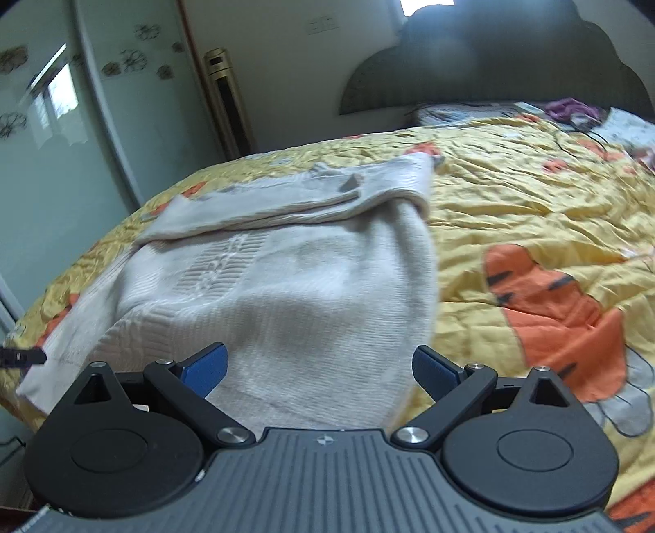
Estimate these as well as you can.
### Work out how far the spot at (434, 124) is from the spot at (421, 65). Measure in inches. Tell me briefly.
~22.5 inches

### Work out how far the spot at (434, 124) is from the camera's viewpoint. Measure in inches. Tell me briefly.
Roughly 38.6 inches.

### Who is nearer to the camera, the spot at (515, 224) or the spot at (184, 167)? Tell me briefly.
Closer: the spot at (515, 224)

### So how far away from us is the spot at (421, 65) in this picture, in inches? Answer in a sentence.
It's about 48.5 inches away.

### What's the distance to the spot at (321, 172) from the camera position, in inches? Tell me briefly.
About 20.5 inches.

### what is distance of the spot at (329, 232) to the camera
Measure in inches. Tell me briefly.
Roughly 13.2 inches from the viewpoint.

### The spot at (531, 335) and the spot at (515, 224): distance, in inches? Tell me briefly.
6.5 inches or so.

